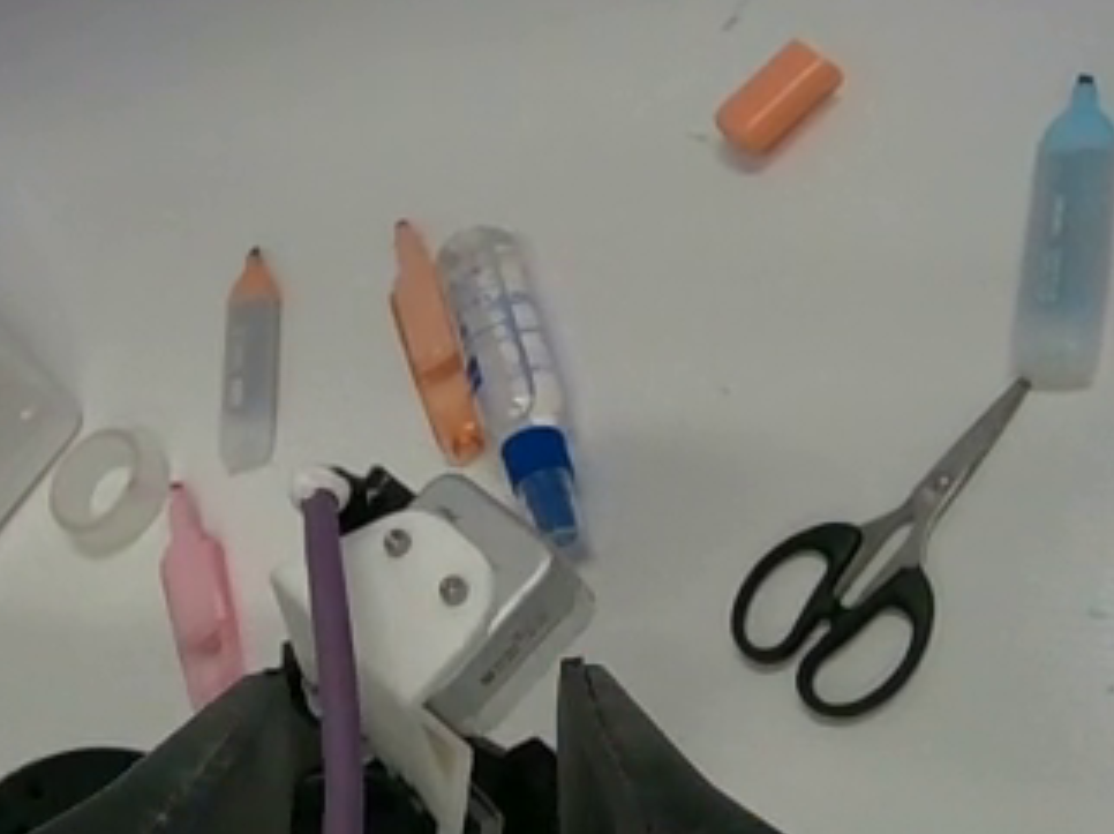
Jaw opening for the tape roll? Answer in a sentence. In reality, the tape roll is 5.5 cm wide.
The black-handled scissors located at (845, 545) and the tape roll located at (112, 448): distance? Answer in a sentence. Between the black-handled scissors located at (845, 545) and the tape roll located at (112, 448), the distance is 32.1 cm.
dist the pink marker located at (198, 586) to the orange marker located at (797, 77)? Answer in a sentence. Taking depth into account, the pink marker located at (198, 586) and the orange marker located at (797, 77) are 29.0 cm apart.
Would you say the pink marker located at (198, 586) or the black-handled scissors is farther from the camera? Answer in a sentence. Measured from the camera, the farther of the pink marker located at (198, 586) and the black-handled scissors is the pink marker.
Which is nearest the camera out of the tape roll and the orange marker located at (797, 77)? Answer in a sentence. When the tape roll and the orange marker located at (797, 77) are compared by distance to the camera, the closer is the orange marker.
